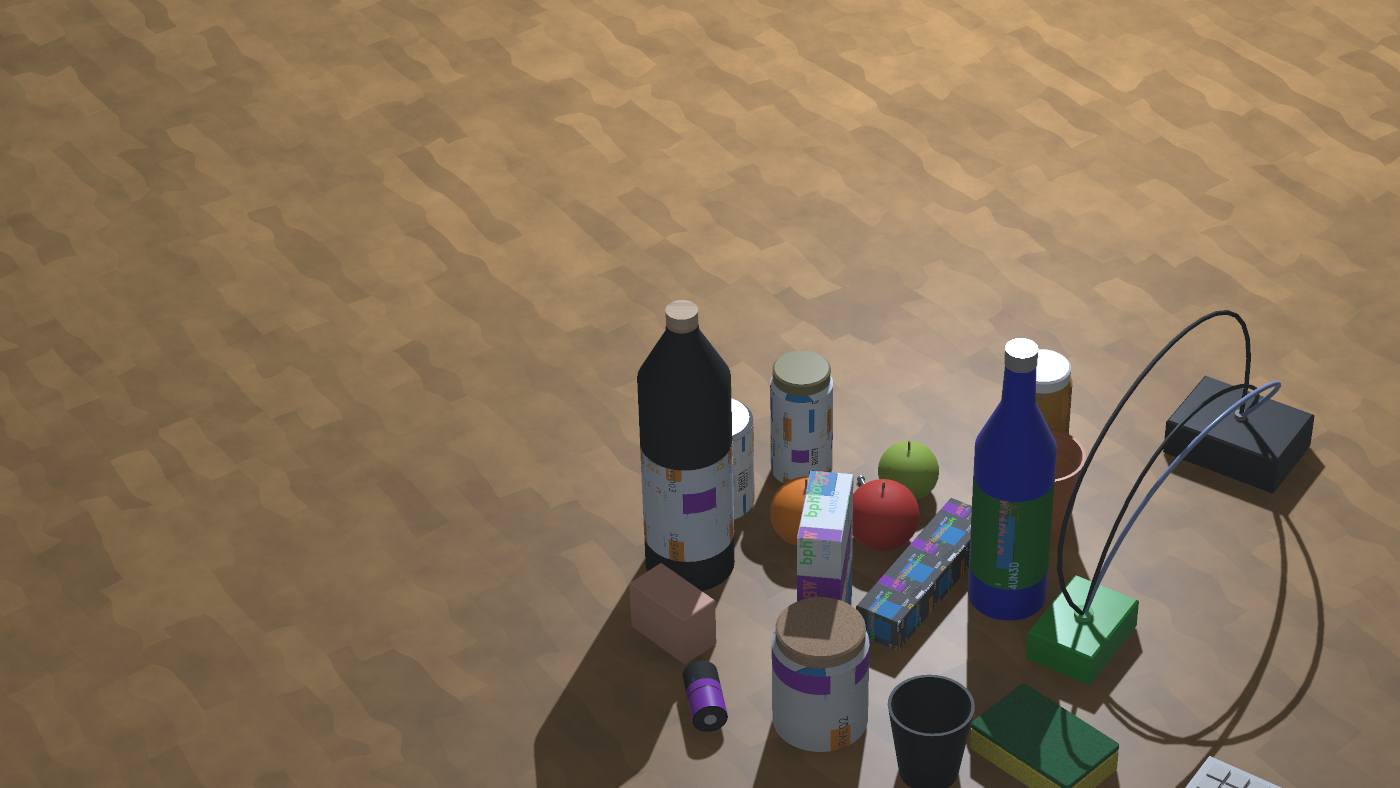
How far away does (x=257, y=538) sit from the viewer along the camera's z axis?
9.490ft

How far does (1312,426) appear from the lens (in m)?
2.947

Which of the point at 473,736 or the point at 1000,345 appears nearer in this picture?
the point at 473,736

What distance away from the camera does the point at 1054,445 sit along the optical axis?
2.679 m

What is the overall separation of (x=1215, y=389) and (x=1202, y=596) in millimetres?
272

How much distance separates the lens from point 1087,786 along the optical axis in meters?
2.587

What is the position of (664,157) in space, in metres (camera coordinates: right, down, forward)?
(-0.042, -0.278, 3.407)

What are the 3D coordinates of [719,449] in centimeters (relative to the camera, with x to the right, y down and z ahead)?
(1.8, 5.2, 272.1)

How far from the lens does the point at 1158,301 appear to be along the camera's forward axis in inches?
124.64

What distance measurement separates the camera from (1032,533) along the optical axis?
8.891 feet

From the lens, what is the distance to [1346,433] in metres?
2.982

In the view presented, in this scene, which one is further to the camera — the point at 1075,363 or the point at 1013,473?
the point at 1075,363

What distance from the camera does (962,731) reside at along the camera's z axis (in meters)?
2.554

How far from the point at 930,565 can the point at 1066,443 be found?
0.191 m

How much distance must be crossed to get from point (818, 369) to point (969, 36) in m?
0.874

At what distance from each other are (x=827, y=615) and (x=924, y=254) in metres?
0.741

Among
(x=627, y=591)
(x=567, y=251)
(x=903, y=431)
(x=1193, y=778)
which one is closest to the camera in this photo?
(x=1193, y=778)

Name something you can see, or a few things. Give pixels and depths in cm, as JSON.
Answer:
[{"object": "jar", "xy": [820, 674], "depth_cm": 257.7}, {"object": "sponge", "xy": [1043, 742], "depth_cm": 260.2}]
